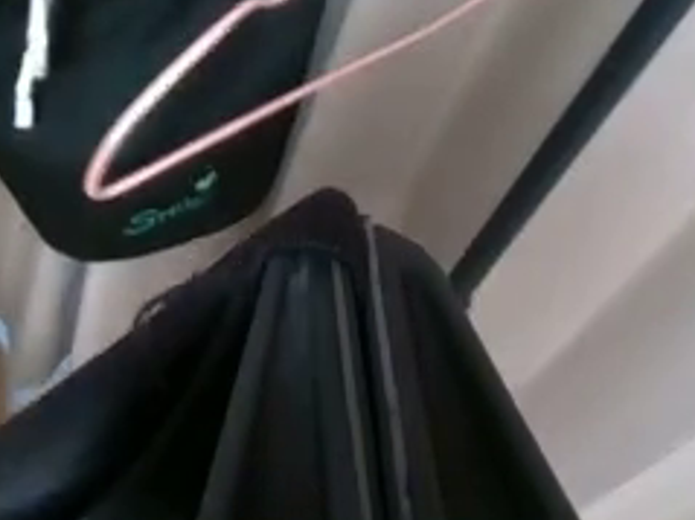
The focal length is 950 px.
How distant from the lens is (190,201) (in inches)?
33.16

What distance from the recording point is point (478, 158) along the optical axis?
0.817 metres

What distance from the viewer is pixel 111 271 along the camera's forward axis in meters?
1.078

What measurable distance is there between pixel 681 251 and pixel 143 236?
1.518 feet

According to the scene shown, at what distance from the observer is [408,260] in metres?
0.116

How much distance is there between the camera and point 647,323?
2.815ft

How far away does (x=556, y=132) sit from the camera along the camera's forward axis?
0.493m

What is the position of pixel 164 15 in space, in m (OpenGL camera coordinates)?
(-0.136, 0.180, -0.702)

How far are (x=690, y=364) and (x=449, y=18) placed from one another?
36.1cm

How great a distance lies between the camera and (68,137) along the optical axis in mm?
697

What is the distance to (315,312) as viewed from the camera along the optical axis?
0.358 feet

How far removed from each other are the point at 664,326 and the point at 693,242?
84 mm

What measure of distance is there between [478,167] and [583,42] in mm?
156

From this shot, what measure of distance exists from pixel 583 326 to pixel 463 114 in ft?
0.802

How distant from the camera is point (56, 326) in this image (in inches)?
48.30

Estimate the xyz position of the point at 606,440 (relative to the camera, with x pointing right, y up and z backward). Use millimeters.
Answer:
(247, -174, -921)

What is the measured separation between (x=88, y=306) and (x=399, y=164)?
18.23 inches

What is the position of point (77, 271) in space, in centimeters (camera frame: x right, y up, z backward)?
(-32.6, -1.5, -112.6)
